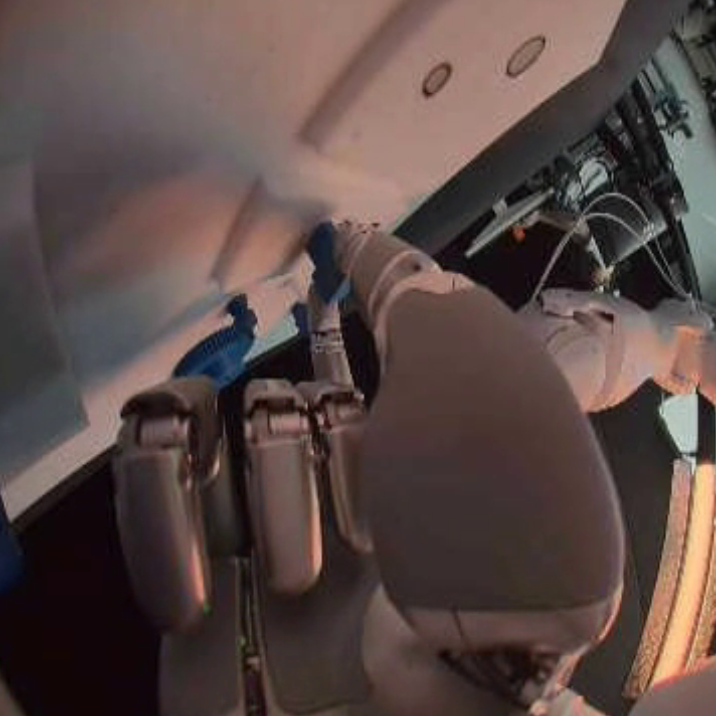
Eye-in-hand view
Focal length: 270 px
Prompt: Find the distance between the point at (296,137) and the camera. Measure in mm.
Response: 75

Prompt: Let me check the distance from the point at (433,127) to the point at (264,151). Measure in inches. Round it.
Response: 3

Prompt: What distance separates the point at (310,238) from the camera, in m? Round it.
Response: 0.13

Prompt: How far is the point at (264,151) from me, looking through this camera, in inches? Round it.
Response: 3

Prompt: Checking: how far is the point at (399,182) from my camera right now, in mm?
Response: 135

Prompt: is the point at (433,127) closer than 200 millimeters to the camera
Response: yes

